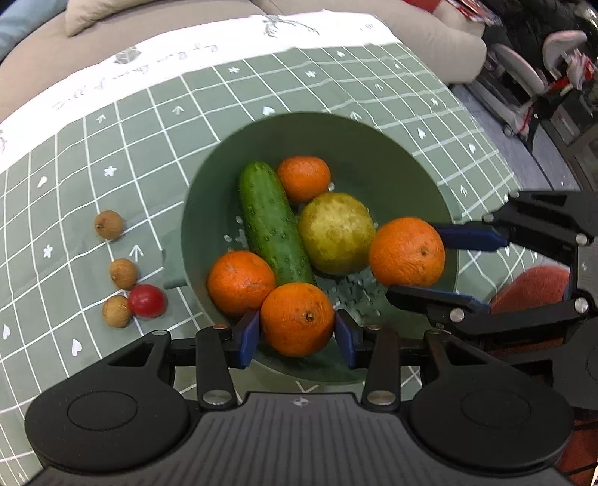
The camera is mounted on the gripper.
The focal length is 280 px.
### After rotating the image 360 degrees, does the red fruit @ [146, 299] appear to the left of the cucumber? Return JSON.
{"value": "yes"}

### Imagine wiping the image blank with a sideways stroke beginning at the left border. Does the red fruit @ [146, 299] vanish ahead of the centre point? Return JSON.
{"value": "yes"}

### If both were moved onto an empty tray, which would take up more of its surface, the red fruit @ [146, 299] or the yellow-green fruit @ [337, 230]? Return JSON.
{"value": "the yellow-green fruit"}

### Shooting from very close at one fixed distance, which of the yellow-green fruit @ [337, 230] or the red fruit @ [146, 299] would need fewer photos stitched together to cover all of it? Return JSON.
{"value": "the red fruit"}

